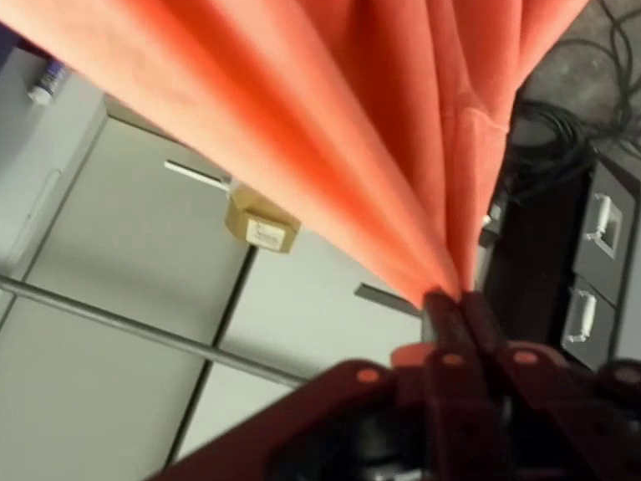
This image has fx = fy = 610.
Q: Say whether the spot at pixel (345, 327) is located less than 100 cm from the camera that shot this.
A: No.
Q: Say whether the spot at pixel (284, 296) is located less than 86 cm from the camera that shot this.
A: No.
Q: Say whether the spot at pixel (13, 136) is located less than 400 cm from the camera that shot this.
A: Yes.
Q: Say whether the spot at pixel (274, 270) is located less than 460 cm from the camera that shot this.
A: Yes.
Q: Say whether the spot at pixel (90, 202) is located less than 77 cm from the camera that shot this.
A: No.
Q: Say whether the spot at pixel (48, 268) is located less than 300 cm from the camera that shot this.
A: Yes.
